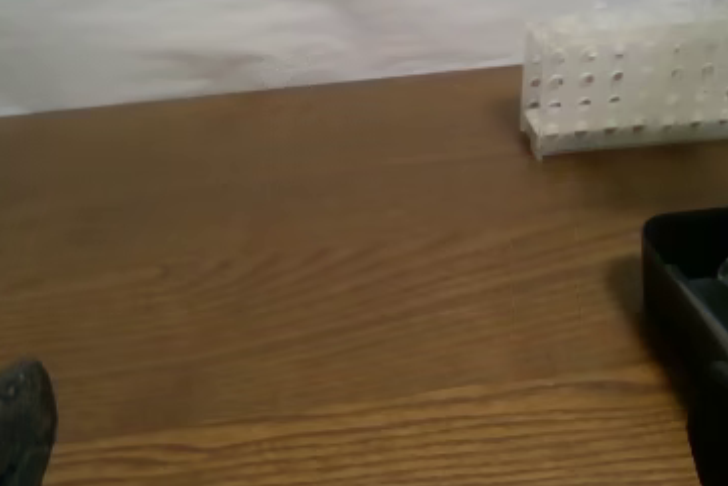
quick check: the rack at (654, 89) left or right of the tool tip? right
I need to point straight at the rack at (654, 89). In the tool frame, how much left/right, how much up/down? right 18.2cm, down 8.9cm
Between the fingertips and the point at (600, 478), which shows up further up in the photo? the fingertips
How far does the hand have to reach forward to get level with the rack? 38.2cm
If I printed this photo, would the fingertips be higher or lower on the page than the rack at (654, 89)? lower
